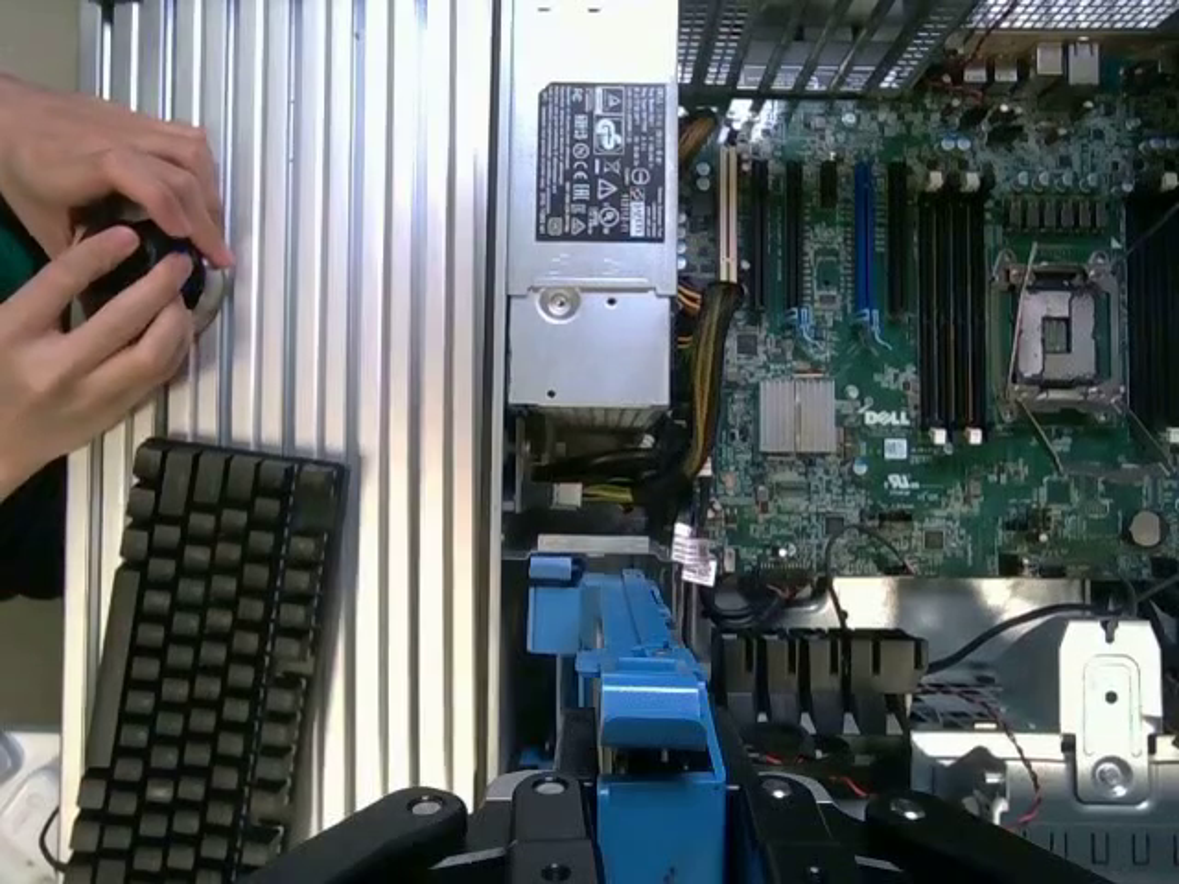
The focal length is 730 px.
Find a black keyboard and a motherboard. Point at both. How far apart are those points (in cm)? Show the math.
Black keyboard: pixel (231, 538), depth ≈ 40.8 cm
Motherboard: pixel (951, 382), depth ≈ 41.5 cm
Offset in the image plane ≈ 42.1 cm
Depth offset = 41.5 − 40.8 = 0.7 cm
Distance = √(offset in the image plane² + depth offset²) = √(42.1² + 0.7²) = 42.1 cm
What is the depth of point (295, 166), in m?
0.45
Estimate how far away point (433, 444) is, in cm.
44.6
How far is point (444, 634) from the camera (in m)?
0.44
